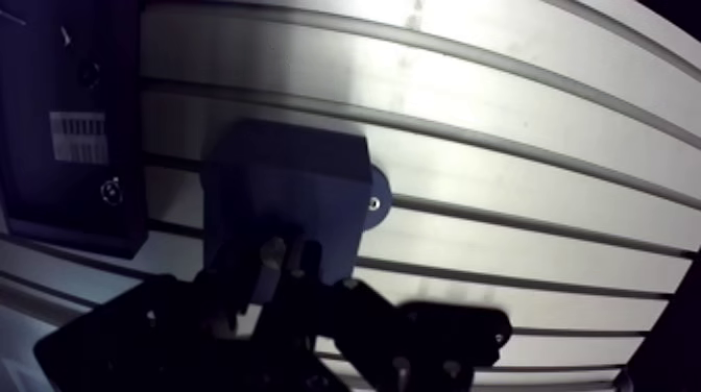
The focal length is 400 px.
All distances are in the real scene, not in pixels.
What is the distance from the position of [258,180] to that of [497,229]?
0.559 feet

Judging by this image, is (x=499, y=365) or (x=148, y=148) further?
(x=499, y=365)

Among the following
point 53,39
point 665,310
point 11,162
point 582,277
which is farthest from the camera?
point 665,310

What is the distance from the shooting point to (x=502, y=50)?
0.677 ft

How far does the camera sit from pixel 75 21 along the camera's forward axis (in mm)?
187

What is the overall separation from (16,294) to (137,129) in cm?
25.7

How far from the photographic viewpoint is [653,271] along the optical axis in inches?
11.12

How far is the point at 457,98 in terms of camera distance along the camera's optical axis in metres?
0.220

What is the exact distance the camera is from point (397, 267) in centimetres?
27.9

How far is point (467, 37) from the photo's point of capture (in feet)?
0.669

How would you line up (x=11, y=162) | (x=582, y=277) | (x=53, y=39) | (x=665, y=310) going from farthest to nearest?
1. (x=665, y=310)
2. (x=582, y=277)
3. (x=11, y=162)
4. (x=53, y=39)

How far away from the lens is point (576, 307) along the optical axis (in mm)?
297

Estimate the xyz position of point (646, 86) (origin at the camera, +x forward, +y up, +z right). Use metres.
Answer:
(0.210, 0.084, 0.208)

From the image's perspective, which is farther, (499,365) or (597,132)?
(499,365)

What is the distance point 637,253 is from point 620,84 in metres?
0.151

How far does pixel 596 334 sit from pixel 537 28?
0.288 m

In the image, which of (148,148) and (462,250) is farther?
(462,250)

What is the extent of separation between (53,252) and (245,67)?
0.773 feet

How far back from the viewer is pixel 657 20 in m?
0.188

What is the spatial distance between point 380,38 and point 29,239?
0.287m

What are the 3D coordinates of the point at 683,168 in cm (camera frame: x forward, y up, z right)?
(23.7, 3.1, 27.3)

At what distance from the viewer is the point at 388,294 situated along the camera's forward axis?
28.6 cm

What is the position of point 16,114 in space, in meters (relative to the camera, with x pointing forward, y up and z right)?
(0.210, 0.067, -0.239)
